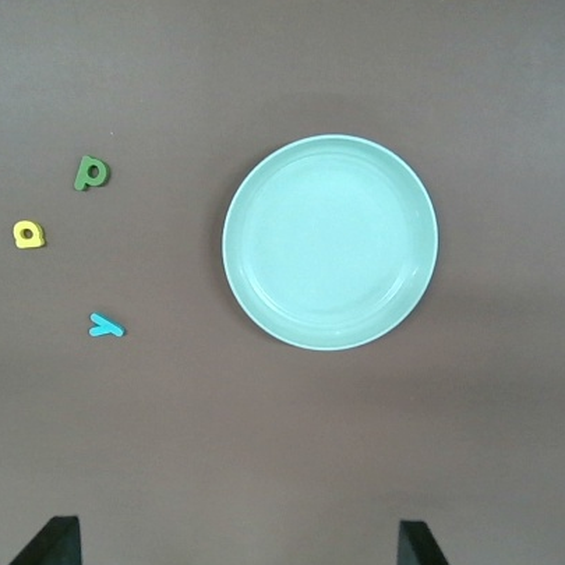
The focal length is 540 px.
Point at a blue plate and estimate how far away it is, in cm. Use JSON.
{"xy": [329, 229], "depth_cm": 51.2}
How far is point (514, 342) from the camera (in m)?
0.557
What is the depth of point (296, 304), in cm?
53.4
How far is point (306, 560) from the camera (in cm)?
63.7
